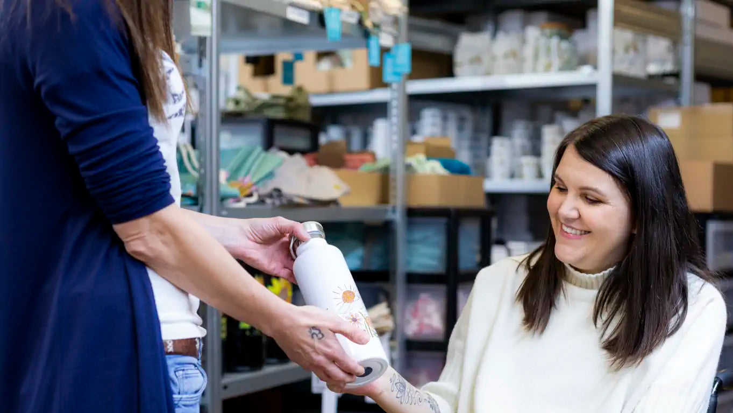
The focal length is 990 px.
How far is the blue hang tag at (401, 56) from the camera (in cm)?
326.6
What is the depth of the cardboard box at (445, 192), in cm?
351.8
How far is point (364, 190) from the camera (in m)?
3.326
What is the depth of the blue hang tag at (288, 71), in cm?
369.7
